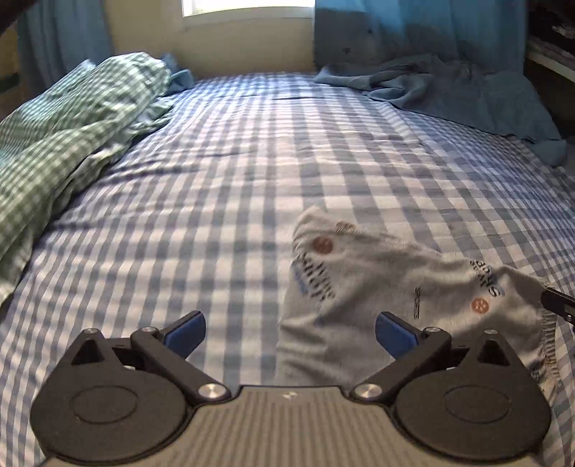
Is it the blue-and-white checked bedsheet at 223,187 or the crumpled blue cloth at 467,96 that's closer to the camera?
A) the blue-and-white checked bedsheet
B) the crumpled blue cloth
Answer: A
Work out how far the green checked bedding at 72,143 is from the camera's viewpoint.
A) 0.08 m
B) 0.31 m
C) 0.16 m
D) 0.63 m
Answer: B
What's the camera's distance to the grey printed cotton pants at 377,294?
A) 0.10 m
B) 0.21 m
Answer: B
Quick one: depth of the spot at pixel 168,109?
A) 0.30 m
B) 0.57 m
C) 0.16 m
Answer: B
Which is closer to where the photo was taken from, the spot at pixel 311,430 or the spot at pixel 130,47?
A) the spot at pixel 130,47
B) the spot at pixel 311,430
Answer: B
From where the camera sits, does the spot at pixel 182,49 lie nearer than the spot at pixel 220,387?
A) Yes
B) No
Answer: B
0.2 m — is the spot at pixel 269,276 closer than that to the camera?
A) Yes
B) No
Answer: B
